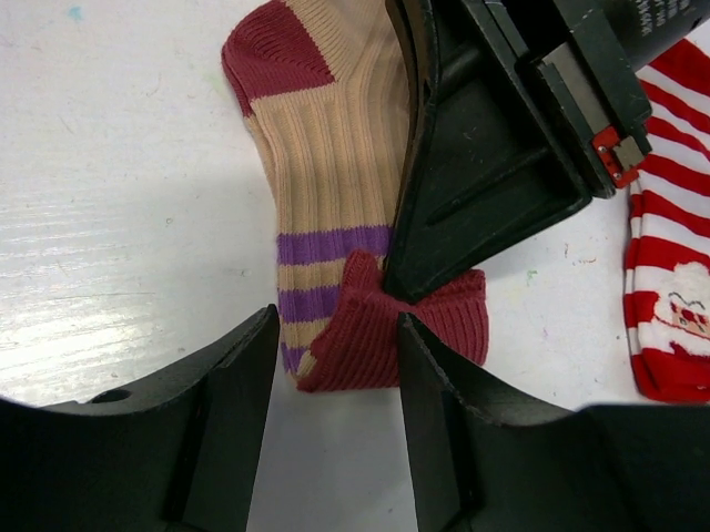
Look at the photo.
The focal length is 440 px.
How big is the sideways gap from the hand to the sock near (667,299), and which way in mm?
Right 183 millimeters
What is the remaining forward travel for the fingers to reach the sock near (667,299) in mm?
About 62 millimeters
